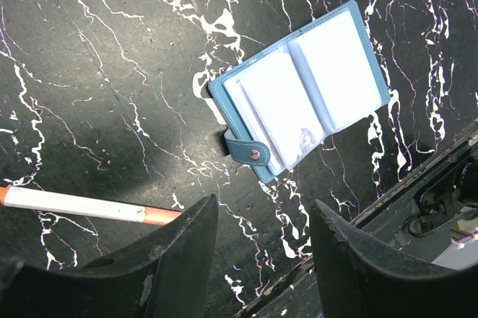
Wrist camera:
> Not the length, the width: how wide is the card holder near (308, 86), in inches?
~3.9 in.
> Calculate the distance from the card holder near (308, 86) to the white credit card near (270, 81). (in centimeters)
~3.9 cm.
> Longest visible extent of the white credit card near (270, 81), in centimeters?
~9.4 cm.
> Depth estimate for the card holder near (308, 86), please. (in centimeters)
~28.3 cm.
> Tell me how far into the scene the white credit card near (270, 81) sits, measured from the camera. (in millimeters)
~266 mm.
